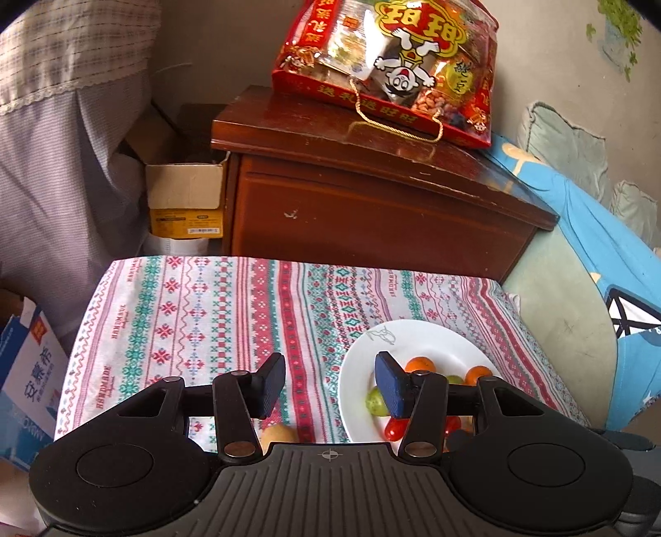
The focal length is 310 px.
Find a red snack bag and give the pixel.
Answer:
[388,66]

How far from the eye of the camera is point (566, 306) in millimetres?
368

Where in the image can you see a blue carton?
(25,372)

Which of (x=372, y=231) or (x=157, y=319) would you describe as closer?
(x=157, y=319)

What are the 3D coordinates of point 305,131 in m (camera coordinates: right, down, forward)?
(-0.026, -0.154, 0.280)

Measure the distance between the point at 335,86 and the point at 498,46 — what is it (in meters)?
0.513

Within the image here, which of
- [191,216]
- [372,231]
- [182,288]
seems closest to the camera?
[182,288]

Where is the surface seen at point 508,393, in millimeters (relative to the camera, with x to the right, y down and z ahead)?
(55, 34, 81)

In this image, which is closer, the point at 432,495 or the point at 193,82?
the point at 432,495

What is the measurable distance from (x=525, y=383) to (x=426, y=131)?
0.438 meters

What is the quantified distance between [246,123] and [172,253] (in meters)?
0.311

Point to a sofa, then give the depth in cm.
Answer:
[578,314], 34.4 cm

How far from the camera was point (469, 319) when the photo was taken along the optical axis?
0.404 metres

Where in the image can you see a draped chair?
(62, 165)

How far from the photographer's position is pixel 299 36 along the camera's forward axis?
1.242 ft

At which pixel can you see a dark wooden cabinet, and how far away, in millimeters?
(372,198), 342 millimeters

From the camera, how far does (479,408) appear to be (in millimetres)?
80

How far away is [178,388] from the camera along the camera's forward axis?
0.084 metres

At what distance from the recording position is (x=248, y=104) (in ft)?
1.124

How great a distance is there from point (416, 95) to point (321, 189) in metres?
0.283

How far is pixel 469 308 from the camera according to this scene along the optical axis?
42.3cm

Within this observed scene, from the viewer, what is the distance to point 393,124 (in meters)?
0.476
